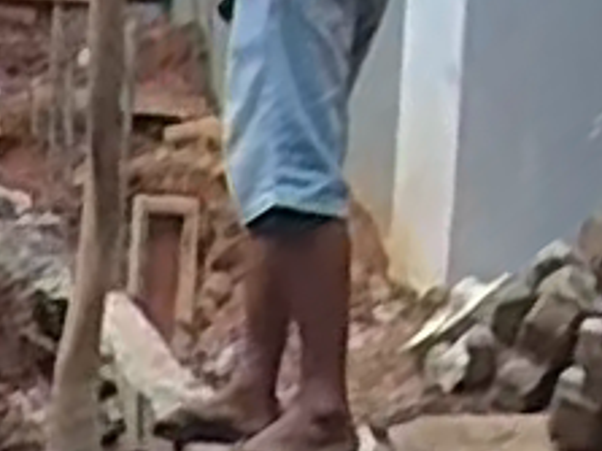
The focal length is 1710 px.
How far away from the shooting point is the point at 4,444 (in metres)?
2.013

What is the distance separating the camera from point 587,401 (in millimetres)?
2336

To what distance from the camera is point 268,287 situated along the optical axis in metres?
2.728

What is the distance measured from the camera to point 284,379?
2807 mm

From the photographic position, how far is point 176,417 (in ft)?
9.594

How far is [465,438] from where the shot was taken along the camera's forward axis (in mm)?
2515

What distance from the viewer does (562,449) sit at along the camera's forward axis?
2.335 meters

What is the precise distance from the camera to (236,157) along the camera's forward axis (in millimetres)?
2690
